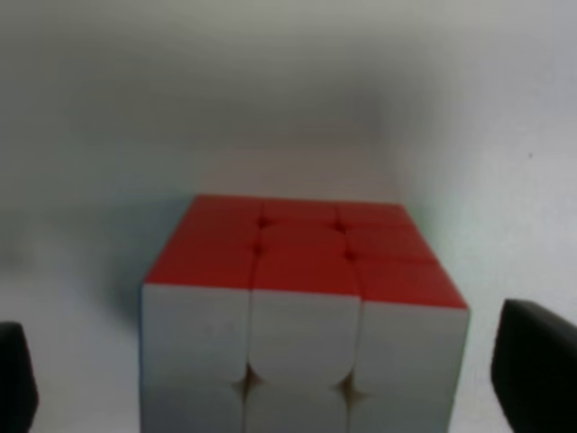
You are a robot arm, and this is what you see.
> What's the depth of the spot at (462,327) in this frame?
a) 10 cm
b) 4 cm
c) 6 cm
a)
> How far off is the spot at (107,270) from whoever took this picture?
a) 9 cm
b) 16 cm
b)
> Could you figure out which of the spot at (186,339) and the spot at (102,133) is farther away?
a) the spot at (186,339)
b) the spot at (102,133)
b)
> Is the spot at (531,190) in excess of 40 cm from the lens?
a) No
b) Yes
a)
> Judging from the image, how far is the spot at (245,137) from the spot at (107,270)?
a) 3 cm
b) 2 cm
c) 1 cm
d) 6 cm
d)
